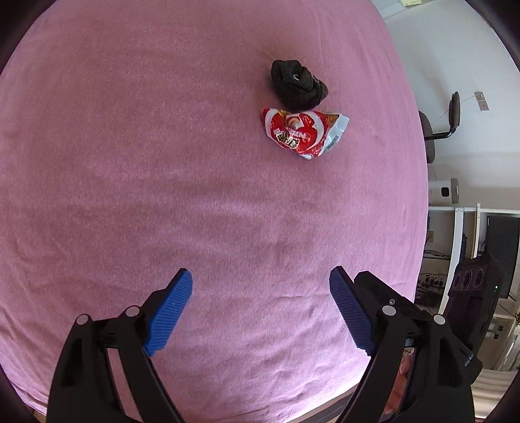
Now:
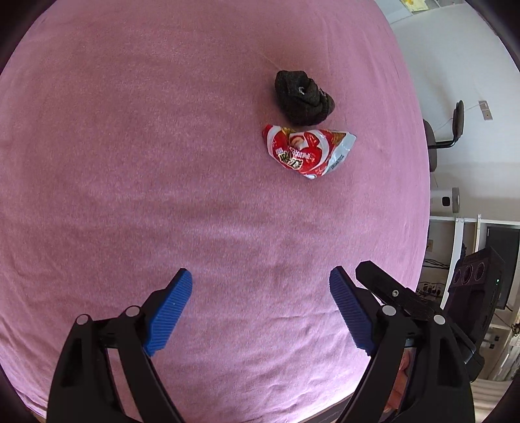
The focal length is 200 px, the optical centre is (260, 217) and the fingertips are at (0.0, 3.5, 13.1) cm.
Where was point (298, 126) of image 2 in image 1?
[294, 109]
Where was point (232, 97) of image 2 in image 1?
[231, 85]
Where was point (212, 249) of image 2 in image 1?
[214, 225]
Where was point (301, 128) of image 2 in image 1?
[296, 111]
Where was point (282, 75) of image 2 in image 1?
[277, 64]
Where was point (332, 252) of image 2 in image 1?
[332, 232]
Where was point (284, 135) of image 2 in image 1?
[281, 117]
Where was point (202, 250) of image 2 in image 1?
[205, 226]
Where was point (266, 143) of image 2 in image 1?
[265, 125]
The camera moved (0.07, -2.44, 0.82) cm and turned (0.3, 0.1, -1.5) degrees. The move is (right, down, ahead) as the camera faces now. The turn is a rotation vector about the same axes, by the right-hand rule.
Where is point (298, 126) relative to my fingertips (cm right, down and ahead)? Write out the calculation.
In image 1: (294, 109)
Lens distortion: too large to triangulate
Estimated depth: about 23.2 cm
Right of the camera: about 4.8 cm
Down from the camera: about -11.6 cm
Offset = (right, down, depth) - fingertips = (4.8, -11.6, 23.2) - (0.0, 3.5, 13.1) = (4.8, -15.1, 10.1) cm
Between the fingers? no
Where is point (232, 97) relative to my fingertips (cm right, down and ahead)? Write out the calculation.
In image 1: (231, 85)
Lens distortion: too large to triangulate
Estimated depth: about 19.6 cm
Right of the camera: about -3.2 cm
Down from the camera: about -13.5 cm
Offset = (right, down, depth) - fingertips = (-3.2, -13.5, 19.6) - (0.0, 3.5, 13.1) = (-3.2, -17.0, 6.5) cm
Between the fingers? no
